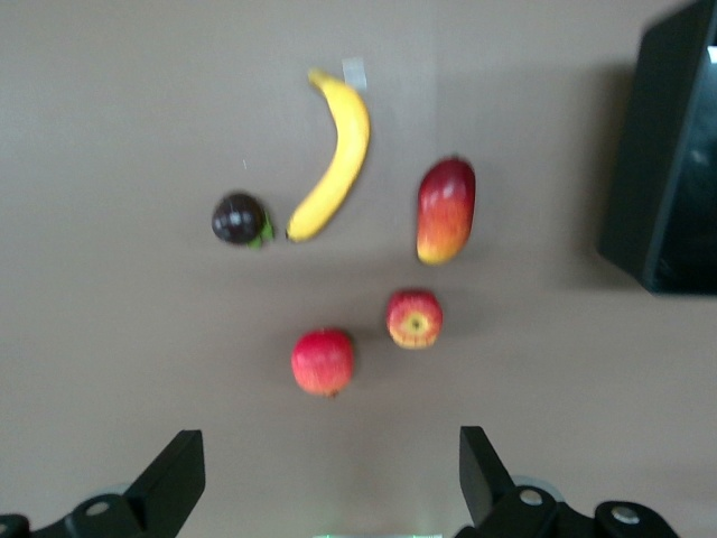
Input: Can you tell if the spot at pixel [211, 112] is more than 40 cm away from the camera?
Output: yes
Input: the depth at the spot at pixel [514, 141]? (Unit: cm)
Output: About 50.4 cm.
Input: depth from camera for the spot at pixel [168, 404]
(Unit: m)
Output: I'd estimate 0.602 m.
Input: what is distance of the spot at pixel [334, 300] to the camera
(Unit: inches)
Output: The spot at pixel [334, 300] sits about 21.9 in away.
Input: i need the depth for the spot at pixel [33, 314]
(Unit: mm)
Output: I'd say 573 mm.
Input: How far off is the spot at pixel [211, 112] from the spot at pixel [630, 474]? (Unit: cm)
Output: Roughly 73.8 cm.
